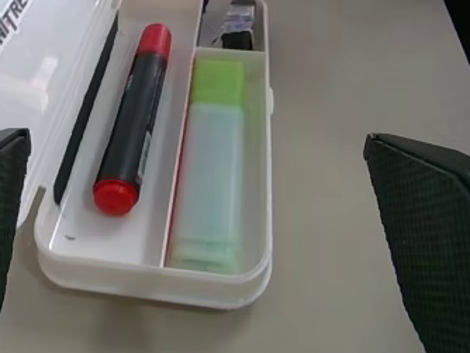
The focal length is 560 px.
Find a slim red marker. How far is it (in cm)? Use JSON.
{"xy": [131, 117], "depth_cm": 24.6}
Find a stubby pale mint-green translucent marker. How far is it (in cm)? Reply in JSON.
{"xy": [211, 159], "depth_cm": 23.5}
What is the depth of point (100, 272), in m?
0.189
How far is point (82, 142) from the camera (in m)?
0.248
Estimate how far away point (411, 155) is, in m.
0.087
